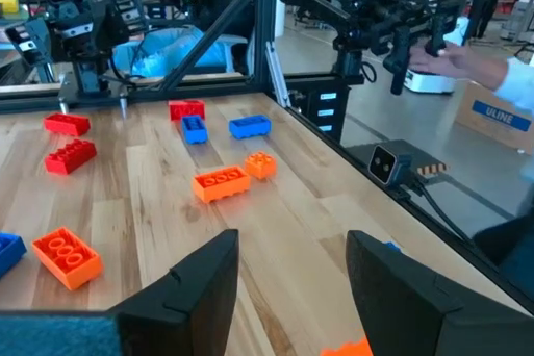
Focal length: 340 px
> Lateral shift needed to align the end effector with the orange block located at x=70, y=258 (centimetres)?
Left: 18.8 centimetres.
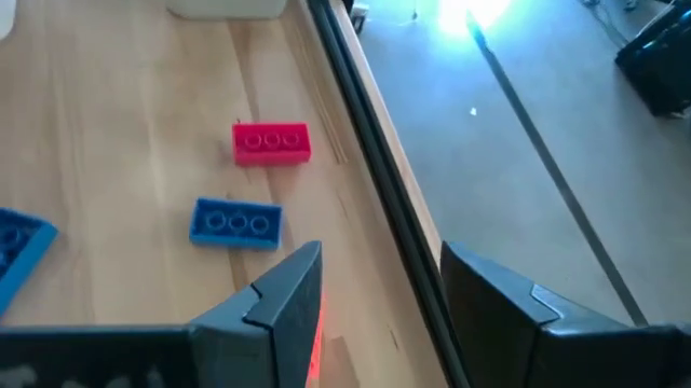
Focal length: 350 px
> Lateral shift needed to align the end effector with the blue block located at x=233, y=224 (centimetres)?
Left: 10.2 centimetres.
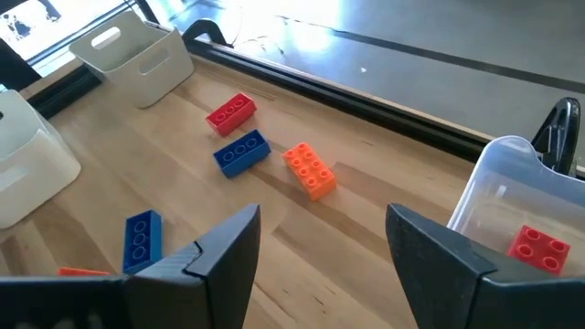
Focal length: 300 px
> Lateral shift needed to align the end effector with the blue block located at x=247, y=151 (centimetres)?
Left: 7.5 centimetres.
